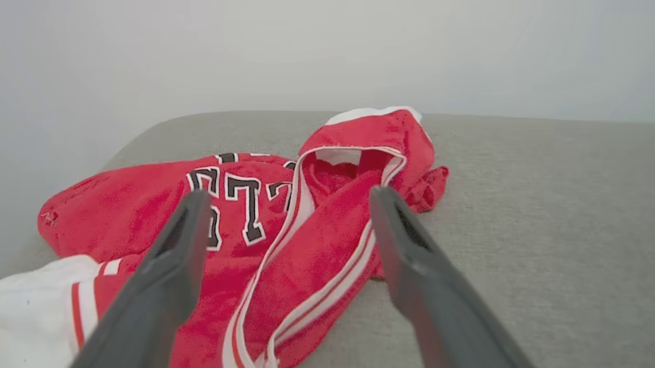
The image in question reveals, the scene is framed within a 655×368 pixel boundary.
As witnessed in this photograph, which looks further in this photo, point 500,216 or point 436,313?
point 500,216

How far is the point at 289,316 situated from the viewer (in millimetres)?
217

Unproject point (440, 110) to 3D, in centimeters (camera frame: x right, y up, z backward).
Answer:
(16.2, 10.8, -59.1)

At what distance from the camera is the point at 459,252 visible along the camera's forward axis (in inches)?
11.27

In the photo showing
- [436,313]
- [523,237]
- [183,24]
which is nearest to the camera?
[436,313]

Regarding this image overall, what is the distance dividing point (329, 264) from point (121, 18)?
0.485m

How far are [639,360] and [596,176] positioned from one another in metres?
0.173

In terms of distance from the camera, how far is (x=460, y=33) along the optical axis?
52.7cm

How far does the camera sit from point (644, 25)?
51.6 cm

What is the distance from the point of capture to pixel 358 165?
298mm

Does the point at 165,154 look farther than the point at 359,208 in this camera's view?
Yes

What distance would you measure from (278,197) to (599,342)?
20.3 centimetres

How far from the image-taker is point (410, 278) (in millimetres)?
82

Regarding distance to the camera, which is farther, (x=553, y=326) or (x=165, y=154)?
(x=165, y=154)

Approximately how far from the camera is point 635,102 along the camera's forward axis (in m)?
0.579

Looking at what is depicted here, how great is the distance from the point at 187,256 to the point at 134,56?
22.34 inches

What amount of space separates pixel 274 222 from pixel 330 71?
35.1cm

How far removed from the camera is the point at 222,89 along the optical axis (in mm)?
582

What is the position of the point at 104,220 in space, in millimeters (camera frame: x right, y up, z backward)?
(-174, -29, -301)

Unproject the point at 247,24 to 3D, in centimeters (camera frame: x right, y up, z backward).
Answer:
(-11.1, 22.0, -52.5)

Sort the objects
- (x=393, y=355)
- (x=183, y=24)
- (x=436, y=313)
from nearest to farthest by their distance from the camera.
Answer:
1. (x=436, y=313)
2. (x=393, y=355)
3. (x=183, y=24)

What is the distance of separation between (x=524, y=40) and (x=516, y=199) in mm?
306

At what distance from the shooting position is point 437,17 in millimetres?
514
